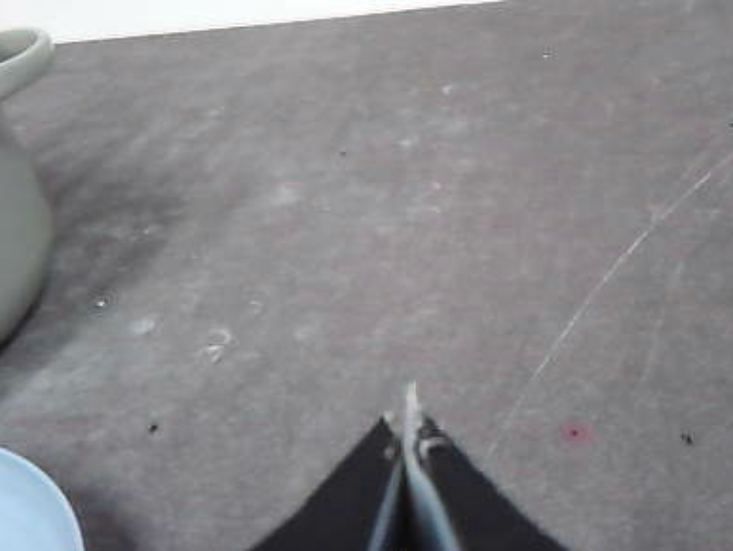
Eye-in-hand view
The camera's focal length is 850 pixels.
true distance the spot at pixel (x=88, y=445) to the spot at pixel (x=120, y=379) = 3.9 cm
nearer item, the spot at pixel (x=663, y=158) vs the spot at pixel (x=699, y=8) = the spot at pixel (x=663, y=158)
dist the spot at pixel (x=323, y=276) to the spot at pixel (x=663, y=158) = 19.1 cm
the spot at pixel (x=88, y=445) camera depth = 33.2 cm
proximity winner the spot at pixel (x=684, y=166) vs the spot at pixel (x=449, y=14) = the spot at pixel (x=684, y=166)
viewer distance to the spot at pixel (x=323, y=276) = 40.5 cm
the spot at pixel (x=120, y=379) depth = 36.4 cm
